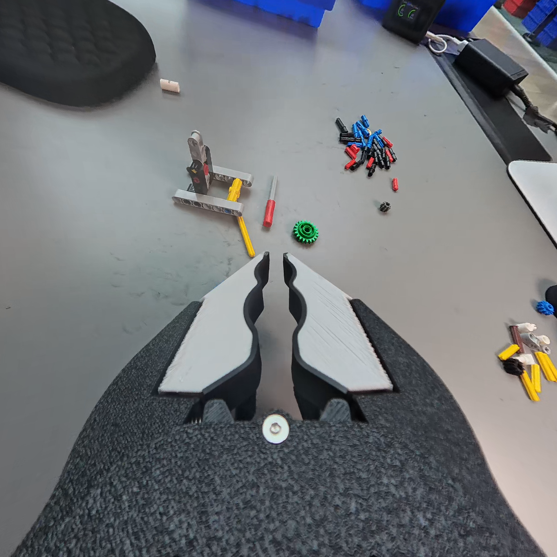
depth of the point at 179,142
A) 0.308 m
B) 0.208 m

B) 0.208 m

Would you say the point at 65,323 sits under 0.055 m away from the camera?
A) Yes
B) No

B) No

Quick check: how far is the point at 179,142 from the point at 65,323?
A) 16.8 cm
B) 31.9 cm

A) 16.8 cm

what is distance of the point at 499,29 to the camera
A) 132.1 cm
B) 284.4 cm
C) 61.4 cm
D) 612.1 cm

B) 284.4 cm

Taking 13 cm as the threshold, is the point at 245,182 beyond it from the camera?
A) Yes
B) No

A) Yes

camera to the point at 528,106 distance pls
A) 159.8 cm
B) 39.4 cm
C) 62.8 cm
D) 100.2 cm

B) 39.4 cm

